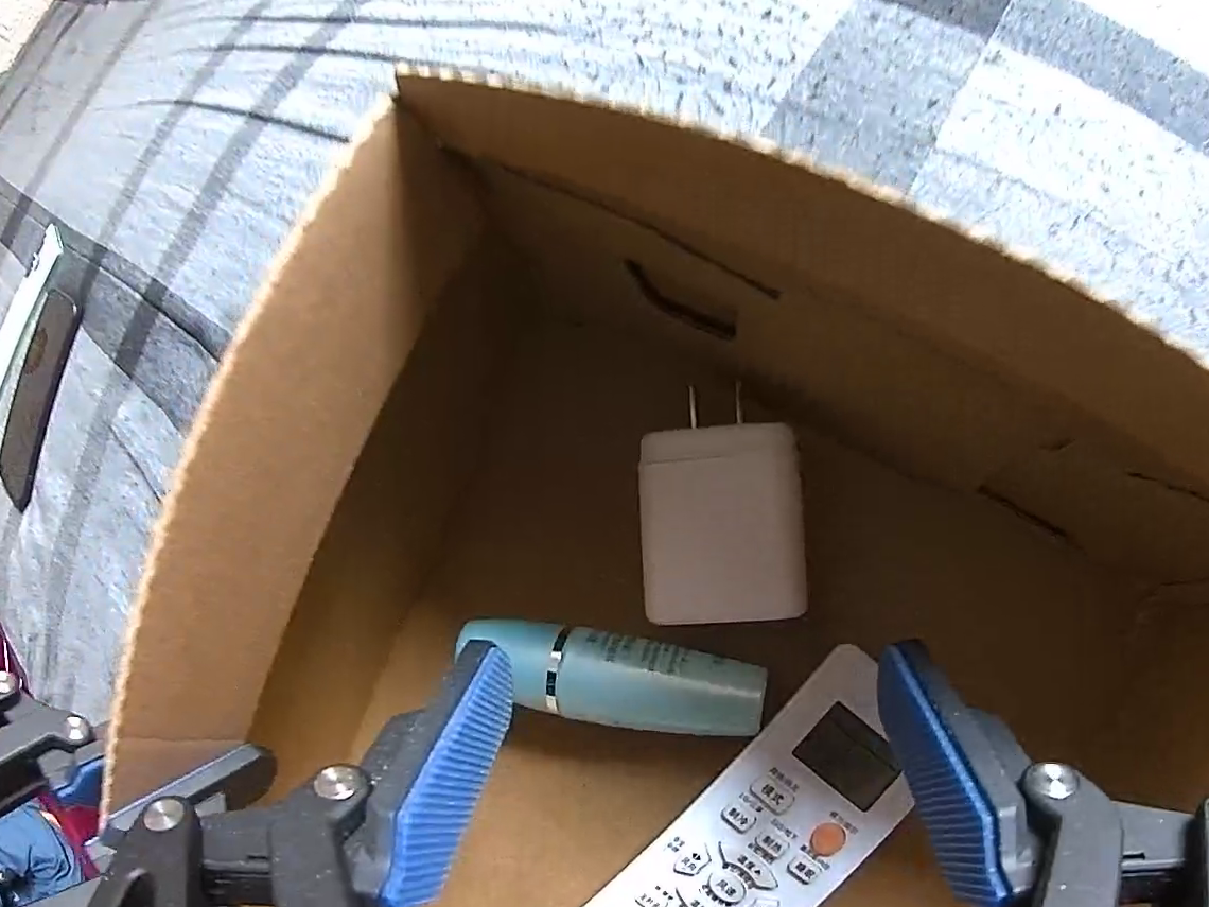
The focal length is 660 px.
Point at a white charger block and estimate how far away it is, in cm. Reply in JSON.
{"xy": [719, 492], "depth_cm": 16.6}
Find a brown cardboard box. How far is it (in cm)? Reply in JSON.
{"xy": [1125, 559], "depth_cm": 15.2}
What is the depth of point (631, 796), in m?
0.181
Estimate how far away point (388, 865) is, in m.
0.061
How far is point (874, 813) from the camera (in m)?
0.156
